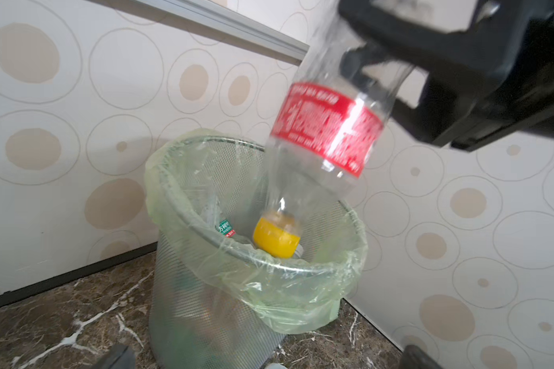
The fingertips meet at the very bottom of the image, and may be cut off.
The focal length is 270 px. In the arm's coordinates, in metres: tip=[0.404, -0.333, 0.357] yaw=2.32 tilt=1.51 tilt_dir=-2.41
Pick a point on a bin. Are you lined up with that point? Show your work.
Bin: at (300, 296)
Spot straight below the gripper: below the picture
Offset right in the picture ≈ 0.064 m
Offset up in the picture ≈ 0.116 m
Picture right, in the arm's axes = (cos(yaw), sin(yaw)) = (cos(2.32), sin(2.32)) = (-0.681, 0.732)
Picture up, in the arm's axes = (-sin(yaw), cos(yaw)) = (-0.732, -0.681)
Move = offset right × picture right + offset up × picture up = 0.064 × (-0.681, 0.732) + 0.116 × (-0.732, -0.681) = (-0.128, -0.032) m
Target = tip + move = (0.404, -0.333) + (-0.128, -0.032) = (0.276, -0.365) m
Length of the move = √((-0.128)² + (-0.032)²) = 0.132 m
Lined up (within 0.02 m)? 0.132 ≥ 0.02, so no
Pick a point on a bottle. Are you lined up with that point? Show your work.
Bottle: at (325, 135)
Spot straight below the gripper: below the picture
Offset right in the picture ≈ 0.013 m
Offset up in the picture ≈ 0.082 m
Picture right, in the arm's axes = (cos(yaw), sin(yaw)) = (cos(2.32), sin(2.32)) = (-0.681, 0.732)
Picture up, in the arm's axes = (-sin(yaw), cos(yaw)) = (-0.732, -0.681)
Move = offset right × picture right + offset up × picture up = 0.013 × (-0.681, 0.732) + 0.082 × (-0.732, -0.681) = (-0.069, -0.046) m
Target = tip + move = (0.404, -0.333) + (-0.069, -0.046) = (0.335, -0.379) m
Length of the move = √((-0.069)² + (-0.046)²) = 0.083 m
Lined up (within 0.02 m)? 0.083 ≥ 0.02, so no
